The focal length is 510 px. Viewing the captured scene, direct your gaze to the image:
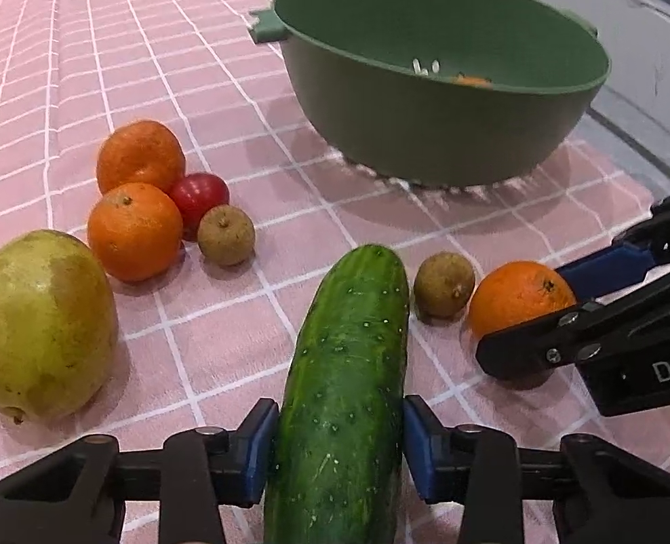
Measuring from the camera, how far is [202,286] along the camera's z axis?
0.699ft

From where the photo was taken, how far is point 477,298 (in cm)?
17.6

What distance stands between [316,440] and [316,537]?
2.4cm

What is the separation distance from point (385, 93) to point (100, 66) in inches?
11.78

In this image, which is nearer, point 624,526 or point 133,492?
point 624,526

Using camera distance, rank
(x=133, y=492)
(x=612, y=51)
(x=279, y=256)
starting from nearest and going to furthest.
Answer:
(x=133, y=492) → (x=279, y=256) → (x=612, y=51)

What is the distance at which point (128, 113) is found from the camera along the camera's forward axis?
31.9 cm

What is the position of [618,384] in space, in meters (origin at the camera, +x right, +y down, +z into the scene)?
(0.069, 0.027, 0.107)

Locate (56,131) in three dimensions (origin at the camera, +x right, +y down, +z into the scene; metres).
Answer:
(-0.193, -0.098, 0.305)

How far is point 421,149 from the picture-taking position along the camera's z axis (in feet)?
0.727

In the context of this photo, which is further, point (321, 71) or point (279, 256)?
point (279, 256)

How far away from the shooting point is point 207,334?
200mm

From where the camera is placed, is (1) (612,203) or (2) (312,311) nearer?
(2) (312,311)

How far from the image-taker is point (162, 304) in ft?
0.676

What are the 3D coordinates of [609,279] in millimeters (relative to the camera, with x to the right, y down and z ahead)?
(104, 2, 171)

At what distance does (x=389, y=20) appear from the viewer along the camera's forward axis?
1.095ft

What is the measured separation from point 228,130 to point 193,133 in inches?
0.86

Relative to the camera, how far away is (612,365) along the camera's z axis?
0.350 feet

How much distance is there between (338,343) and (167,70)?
0.314 meters

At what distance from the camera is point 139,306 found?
20.4cm

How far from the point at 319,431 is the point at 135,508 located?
0.265ft

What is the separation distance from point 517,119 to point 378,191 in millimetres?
85

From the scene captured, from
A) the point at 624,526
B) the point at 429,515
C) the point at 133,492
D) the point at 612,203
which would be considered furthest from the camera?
the point at 612,203
